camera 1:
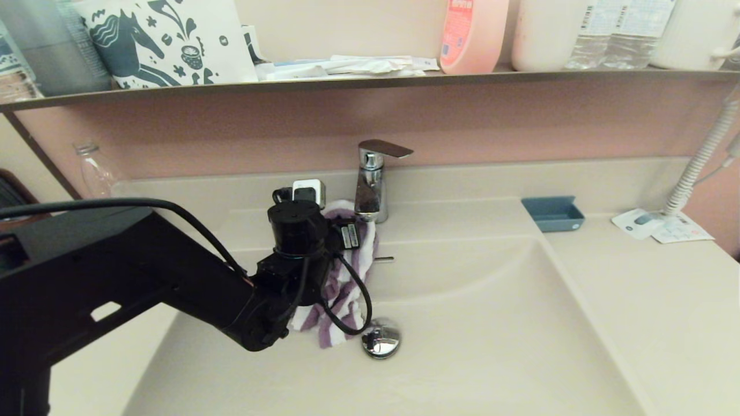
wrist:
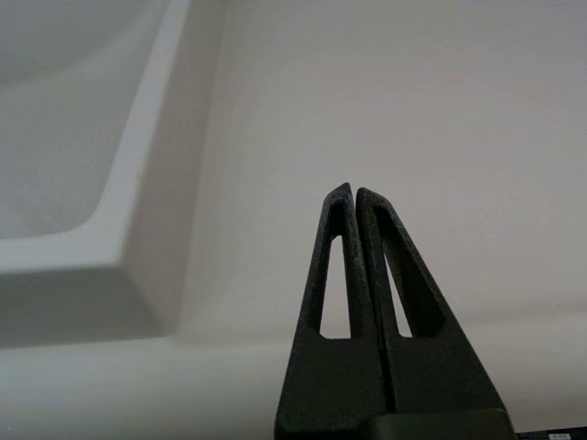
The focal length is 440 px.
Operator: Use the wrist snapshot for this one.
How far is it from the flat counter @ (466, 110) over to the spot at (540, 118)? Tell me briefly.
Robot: About 4.4 centimetres.
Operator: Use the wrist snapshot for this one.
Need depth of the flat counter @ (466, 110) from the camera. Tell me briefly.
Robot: I'd estimate 26.3 centimetres.
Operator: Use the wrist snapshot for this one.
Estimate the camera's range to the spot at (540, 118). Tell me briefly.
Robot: The depth is 25.2 centimetres.
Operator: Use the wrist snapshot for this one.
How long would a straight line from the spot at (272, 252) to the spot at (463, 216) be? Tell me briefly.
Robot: About 9.7 centimetres apart.
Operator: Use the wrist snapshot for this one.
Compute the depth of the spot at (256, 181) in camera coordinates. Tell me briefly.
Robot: Looks like 24.5 centimetres.
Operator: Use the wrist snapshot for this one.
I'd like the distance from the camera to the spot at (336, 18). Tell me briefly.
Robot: About 34.7 centimetres from the camera.
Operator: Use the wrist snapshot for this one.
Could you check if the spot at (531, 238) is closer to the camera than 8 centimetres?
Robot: no
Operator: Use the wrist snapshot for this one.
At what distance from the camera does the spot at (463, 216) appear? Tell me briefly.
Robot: That's 21.4 centimetres.
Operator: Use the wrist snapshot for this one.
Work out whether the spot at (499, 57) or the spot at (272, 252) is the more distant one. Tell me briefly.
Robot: Looks like the spot at (499, 57).
